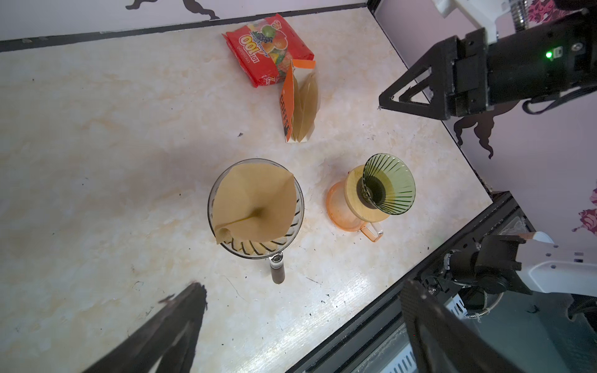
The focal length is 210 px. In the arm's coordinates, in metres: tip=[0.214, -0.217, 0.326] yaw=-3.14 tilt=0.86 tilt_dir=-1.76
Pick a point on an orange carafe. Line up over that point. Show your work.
Orange carafe: at (342, 207)
Spot straight below the gripper: (260, 273)
Error right in the picture ≈ 0.140 m
Error up in the picture ≈ 0.108 m
Picture right, in the arm's axes = (cos(yaw), sin(yaw)) = (cos(-3.14), sin(-3.14)) = (-1.000, -0.002)
Picture up, in the arm's axes = (-sin(yaw), cos(yaw)) = (0.002, -1.000)
Move = error right × picture right + error up × picture up = 0.140 × (-1.000, -0.002) + 0.108 × (0.002, -1.000) = (-0.140, -0.108) m
New position = tip + move = (0.214, -0.217) + (-0.140, -0.108) = (0.074, -0.325) m
Distance to move = √((-0.140)² + (-0.108)²) = 0.177 m
Lined up to begin with (within 0.02 m)? 0.177 ≥ 0.02, so no
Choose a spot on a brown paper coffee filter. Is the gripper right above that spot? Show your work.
Brown paper coffee filter: at (255, 204)
Spot straight below the gripper: (260, 273)
Error right in the picture ≈ -0.020 m
Error up in the picture ≈ 0.088 m
Picture right, in the arm's axes = (cos(yaw), sin(yaw)) = (cos(-3.14), sin(-3.14)) = (-1.000, -0.002)
Picture up, in the arm's axes = (-sin(yaw), cos(yaw)) = (0.002, -1.000)
Move = error right × picture right + error up × picture up = -0.020 × (-1.000, -0.002) + 0.088 × (0.002, -1.000) = (0.020, -0.088) m
New position = tip + move = (0.214, -0.217) + (0.020, -0.088) = (0.234, -0.305) m
Distance to move = √(0.020² + (-0.088)²) = 0.090 m
Lined up (within 0.02 m)? 0.090 ≥ 0.02, so no
